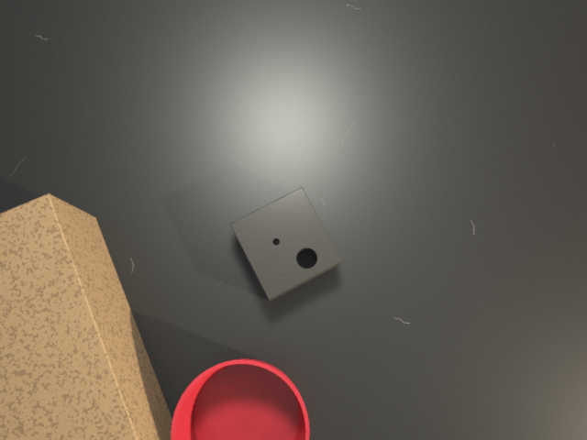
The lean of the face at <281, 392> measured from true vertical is 90 deg.
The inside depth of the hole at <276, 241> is 0.4 inches.
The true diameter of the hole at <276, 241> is 0.2 inches.
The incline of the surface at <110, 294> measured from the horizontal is 90 deg.
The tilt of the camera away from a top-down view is 11 deg.
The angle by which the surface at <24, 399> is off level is 0 deg.
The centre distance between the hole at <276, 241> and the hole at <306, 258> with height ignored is 1.0 inches.
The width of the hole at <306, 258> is 0.6 inches.
